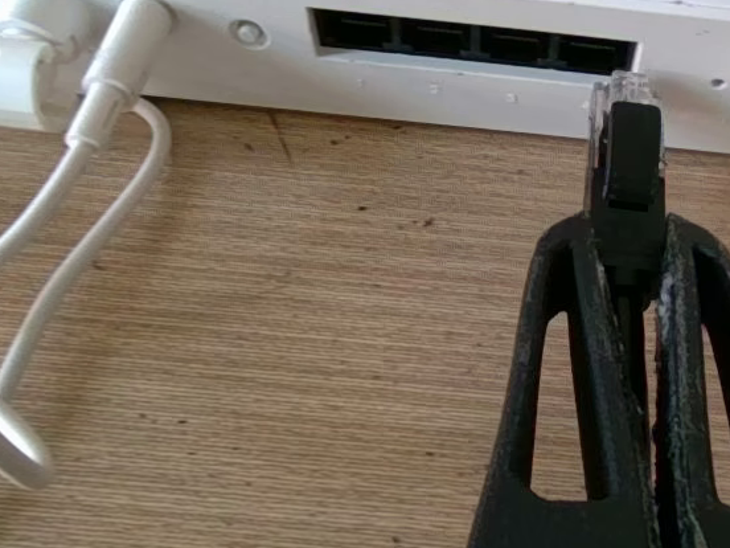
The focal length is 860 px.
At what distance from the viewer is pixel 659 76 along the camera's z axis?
142 millimetres

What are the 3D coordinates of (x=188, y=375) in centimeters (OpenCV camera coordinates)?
(-2.7, 1.6, 14.4)

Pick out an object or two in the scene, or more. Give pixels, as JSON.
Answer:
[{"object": "ethernet cable", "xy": [631, 172]}]

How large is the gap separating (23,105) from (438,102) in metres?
0.065

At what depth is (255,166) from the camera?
16.5 centimetres

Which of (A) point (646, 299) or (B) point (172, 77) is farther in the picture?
(B) point (172, 77)

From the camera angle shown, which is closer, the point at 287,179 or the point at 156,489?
the point at 156,489

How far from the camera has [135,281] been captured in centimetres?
15.4

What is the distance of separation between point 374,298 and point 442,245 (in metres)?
0.015

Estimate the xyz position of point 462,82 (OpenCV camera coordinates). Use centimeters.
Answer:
(1.7, -3.4, 15.3)

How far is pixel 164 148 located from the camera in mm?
167

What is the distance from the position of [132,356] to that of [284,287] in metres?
0.025

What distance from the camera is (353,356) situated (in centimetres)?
14.2

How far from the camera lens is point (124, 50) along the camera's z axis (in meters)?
0.145

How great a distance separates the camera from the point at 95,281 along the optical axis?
155 mm

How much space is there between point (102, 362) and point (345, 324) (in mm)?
38

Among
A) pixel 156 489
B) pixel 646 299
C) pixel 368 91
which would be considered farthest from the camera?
pixel 368 91

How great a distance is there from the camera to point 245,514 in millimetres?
132
